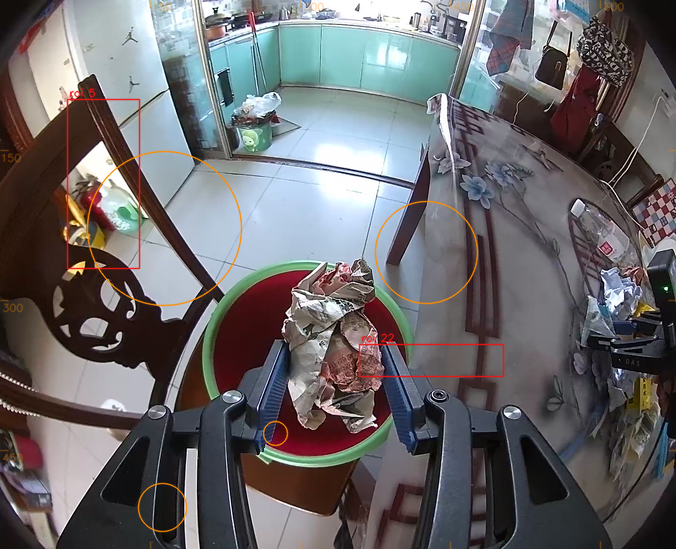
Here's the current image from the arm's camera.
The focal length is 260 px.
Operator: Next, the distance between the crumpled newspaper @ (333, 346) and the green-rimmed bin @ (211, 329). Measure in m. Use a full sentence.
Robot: Taking depth into account, the crumpled newspaper @ (333, 346) and the green-rimmed bin @ (211, 329) are 0.219 m apart.
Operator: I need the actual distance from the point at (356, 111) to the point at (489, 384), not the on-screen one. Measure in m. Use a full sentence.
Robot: The direct distance between the point at (356, 111) and the point at (489, 384) works out to 2.216 m.
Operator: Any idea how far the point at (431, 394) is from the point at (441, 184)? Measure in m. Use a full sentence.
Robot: The distance of the point at (431, 394) from the point at (441, 184) is about 0.326 m.
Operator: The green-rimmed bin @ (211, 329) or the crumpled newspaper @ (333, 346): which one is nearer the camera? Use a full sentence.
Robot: Of the green-rimmed bin @ (211, 329) and the crumpled newspaper @ (333, 346), the camera is closer to the crumpled newspaper.
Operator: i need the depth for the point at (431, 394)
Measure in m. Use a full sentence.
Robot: The z-distance from the camera to the point at (431, 394) is 0.076 m.
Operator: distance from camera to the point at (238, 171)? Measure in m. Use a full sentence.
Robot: From where the picture was taken, the point at (238, 171) is about 1.402 m away.
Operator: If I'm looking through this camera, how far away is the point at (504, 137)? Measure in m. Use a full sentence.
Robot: The distance from the camera to the point at (504, 137) comes out to 0.417 m.
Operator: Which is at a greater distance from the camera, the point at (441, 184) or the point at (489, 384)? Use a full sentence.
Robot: Of the two, the point at (441, 184) and the point at (489, 384), the farther is the point at (441, 184).
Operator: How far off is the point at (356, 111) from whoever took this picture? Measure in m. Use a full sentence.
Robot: In camera coordinates, the point at (356, 111) has a depth of 1.836 m.
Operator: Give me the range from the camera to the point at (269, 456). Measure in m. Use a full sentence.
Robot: The camera is separated from the point at (269, 456) by 0.217 m.
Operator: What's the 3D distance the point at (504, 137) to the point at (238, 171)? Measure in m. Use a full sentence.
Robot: Measured in 3D, the distance from the point at (504, 137) to the point at (238, 171) is 1.408 m.
